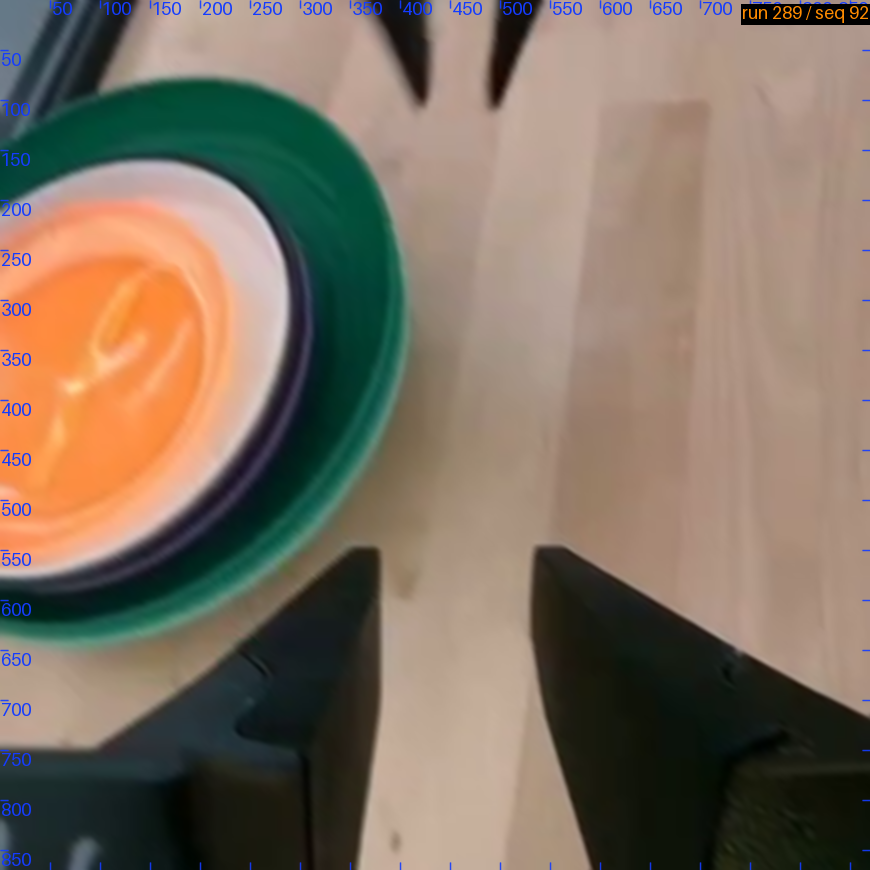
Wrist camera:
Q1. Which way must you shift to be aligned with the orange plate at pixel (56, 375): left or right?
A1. left

